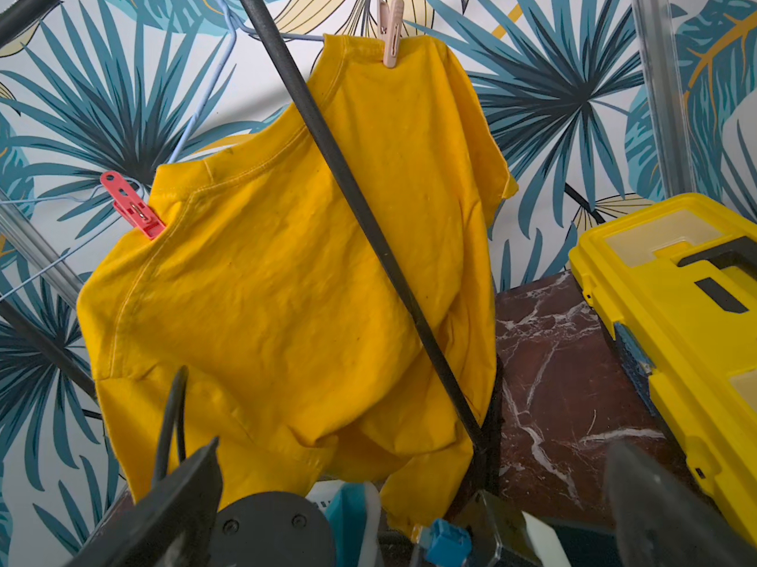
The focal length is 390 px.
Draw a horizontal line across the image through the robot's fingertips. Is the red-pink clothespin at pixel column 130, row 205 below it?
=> no
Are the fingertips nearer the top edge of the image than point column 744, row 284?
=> no
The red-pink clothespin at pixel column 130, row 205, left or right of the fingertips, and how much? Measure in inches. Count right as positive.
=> -7.6
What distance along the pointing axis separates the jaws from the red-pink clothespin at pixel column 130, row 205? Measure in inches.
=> 7.2
